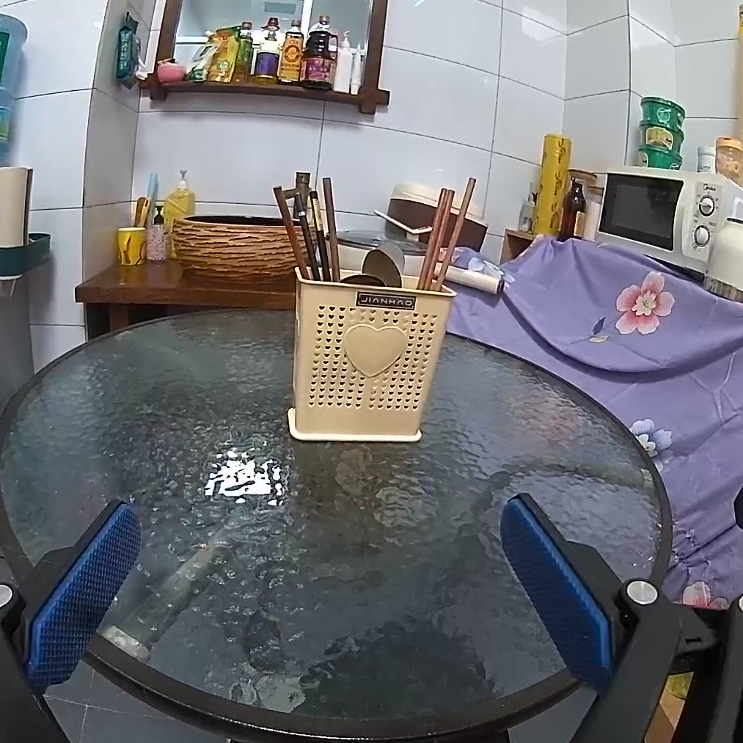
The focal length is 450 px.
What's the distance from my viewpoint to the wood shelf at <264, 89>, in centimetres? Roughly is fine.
115 cm
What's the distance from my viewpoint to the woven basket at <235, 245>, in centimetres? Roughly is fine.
98 cm
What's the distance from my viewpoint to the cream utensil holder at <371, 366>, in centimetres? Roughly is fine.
41 cm
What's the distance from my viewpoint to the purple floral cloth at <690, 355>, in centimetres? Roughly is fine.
65 cm
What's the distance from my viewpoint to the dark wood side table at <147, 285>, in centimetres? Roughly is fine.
97 cm
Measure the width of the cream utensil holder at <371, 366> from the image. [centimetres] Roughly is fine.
13 cm
